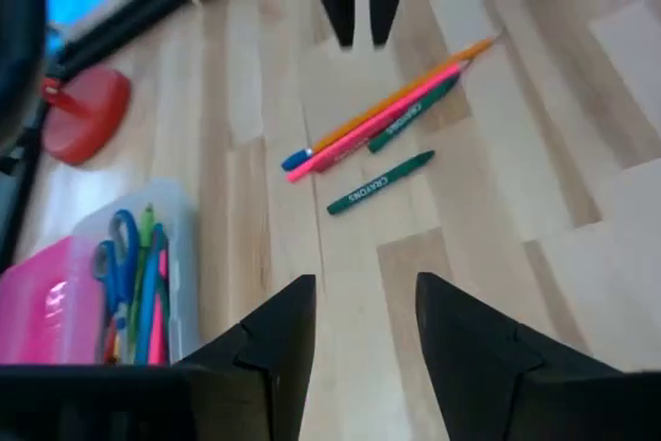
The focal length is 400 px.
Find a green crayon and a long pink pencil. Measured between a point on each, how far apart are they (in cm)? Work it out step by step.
Green crayon: at (436, 93), depth: about 30.1 cm
Long pink pencil: at (351, 141), depth: about 32.0 cm
Offset in the image plane: about 7.1 cm
Depth offset = 32.0 - 30.1 = 1.9 cm
Straight-line distance = sqrt(offset in the image plane^2 + depth offset^2) = sqrt(7.1^2 + 1.9^2) = 7.3 cm
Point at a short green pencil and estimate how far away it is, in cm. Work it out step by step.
Location: (420, 159)
Opposite edges: (328, 212), (434, 152)
Apparent size = sqrt((434 - 328)^2 + (212 - 152)^2) = 122 px
Real size: about 8.9 cm
Distance from the camera = focal length * real size / apparent size = 400 * 8.9 / 122 = 29.2 cm
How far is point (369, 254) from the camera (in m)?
0.28
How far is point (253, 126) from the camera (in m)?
0.39
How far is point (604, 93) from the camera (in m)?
0.25
